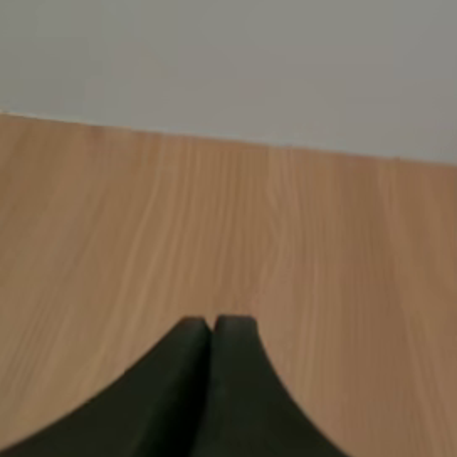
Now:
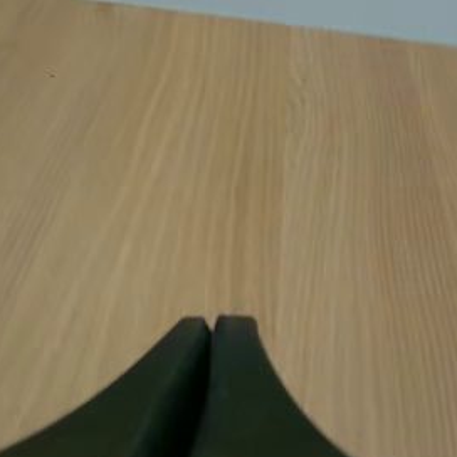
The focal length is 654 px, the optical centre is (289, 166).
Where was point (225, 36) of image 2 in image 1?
[208, 158]
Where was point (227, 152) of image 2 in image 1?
[207, 281]
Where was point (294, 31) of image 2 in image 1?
[272, 150]
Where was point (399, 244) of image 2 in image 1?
[364, 372]
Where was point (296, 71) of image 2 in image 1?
[273, 193]
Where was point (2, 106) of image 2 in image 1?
[0, 240]
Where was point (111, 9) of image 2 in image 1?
[102, 133]
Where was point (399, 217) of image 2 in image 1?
[364, 344]
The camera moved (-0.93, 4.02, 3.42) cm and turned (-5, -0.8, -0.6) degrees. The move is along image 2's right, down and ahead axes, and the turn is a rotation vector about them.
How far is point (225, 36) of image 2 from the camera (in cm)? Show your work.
Match in image 1: (208, 158)
Lens distortion: small
Corrected for the turn = (208, 158) rotated by (5, 0.8, 0.6) degrees = (217, 100)
Disparity in y = 100 - 36 = 64 px
Pixels from centre = 100 - 166 = -66 px
Depth = (focal length * move down - pixels from centre * move ahead) / disparity = (654 * 4.02 - (-66) * 3.42) / 64 = (2629.08 - (-225.72)) / 64 = 2854.8 / 64 = 44.6 cm
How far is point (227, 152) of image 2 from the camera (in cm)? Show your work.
Match in image 1: (207, 281)
Lens distortion: small
Corrected for the turn = (207, 281) rotated by (5, 0.8, 0.6) degrees = (216, 222)
Disparity in y = 222 - 152 = 70 px
Pixels from centre = 222 - 166 = 56 px
Depth = (focal length * move down - pixels from centre * move ahead) / disparity = (654 * 4.02 - 56 * 3.42) / 70 = (2629.08 - 191.52) / 70 = 2437.56 / 70 = 34.8 cm
